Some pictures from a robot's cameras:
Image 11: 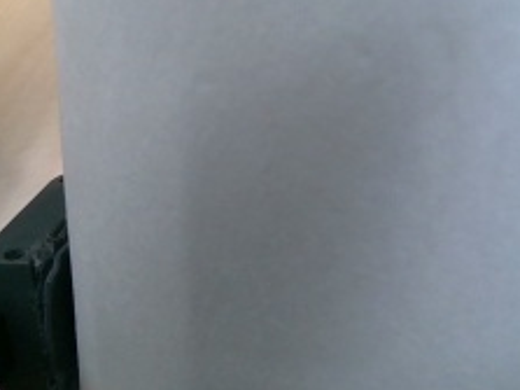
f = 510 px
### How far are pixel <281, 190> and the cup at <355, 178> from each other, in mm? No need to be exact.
7mm

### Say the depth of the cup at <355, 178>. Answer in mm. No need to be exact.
47mm

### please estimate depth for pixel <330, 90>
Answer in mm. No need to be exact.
44mm

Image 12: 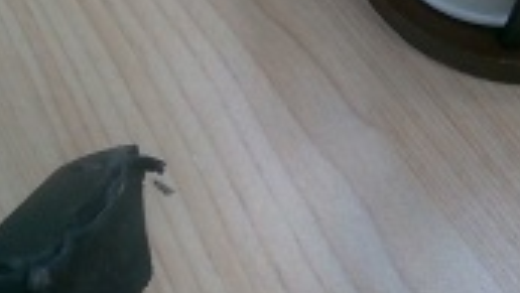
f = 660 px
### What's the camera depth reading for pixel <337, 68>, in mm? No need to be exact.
197mm

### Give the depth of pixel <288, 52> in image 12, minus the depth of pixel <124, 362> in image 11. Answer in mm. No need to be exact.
139mm

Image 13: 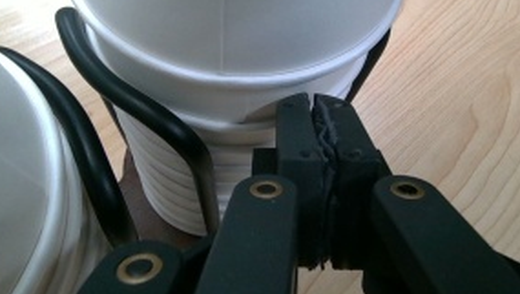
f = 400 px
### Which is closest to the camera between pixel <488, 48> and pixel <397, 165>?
pixel <397, 165>

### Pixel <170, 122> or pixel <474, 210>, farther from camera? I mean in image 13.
pixel <474, 210>

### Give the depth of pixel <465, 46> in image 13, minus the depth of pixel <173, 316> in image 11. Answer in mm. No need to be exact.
250mm

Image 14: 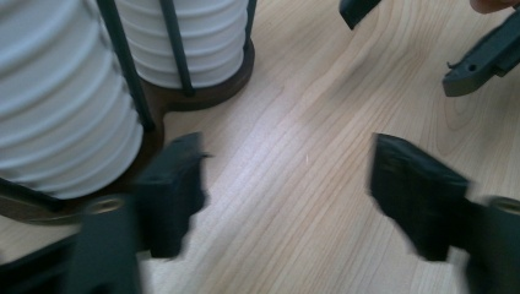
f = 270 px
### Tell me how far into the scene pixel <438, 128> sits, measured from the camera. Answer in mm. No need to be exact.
213mm

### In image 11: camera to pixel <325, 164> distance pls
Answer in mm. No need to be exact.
47mm

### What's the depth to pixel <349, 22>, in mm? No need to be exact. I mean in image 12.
203mm

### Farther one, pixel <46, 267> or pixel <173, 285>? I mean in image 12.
pixel <173, 285>

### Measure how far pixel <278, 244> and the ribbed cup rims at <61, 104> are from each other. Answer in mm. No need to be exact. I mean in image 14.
124mm

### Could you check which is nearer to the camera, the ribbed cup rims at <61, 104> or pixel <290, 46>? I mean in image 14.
the ribbed cup rims at <61, 104>

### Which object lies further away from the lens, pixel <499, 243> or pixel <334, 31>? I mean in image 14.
pixel <334, 31>

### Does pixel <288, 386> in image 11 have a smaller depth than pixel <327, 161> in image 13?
yep

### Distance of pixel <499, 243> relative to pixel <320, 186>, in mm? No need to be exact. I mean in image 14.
119mm

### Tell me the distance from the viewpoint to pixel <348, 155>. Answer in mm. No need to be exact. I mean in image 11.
46mm

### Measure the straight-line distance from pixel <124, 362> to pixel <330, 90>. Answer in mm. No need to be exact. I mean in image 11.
42mm

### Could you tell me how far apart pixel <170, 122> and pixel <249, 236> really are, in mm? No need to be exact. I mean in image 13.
37mm

